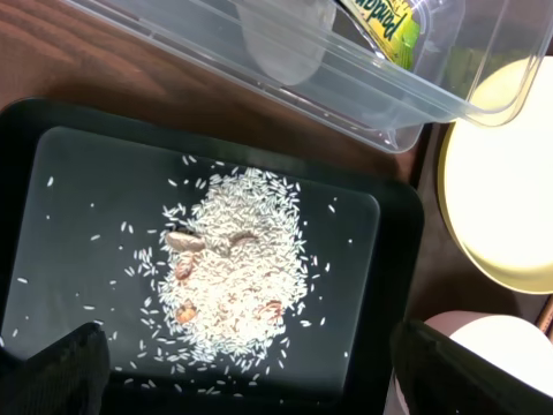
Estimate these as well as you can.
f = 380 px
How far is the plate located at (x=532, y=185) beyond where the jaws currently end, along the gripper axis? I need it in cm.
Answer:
21.8 centimeters in the pointing direction.
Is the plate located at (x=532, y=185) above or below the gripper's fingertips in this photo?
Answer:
In the photo, the plate located at (x=532, y=185) is above the gripper's fingertips.
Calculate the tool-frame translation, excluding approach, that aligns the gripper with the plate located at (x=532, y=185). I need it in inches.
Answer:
The gripper should go 9.4 inches to the right and 1.8 inches down.
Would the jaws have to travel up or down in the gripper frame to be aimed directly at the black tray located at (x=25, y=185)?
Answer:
Move the gripper down.
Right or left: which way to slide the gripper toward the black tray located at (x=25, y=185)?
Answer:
It's left for the black tray located at (x=25, y=185).
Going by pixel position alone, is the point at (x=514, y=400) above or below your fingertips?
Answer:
In the shot, the point at (x=514, y=400) is below the fingertips.
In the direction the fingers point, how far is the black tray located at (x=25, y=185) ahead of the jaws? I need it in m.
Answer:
The black tray located at (x=25, y=185): 0.152 meters.
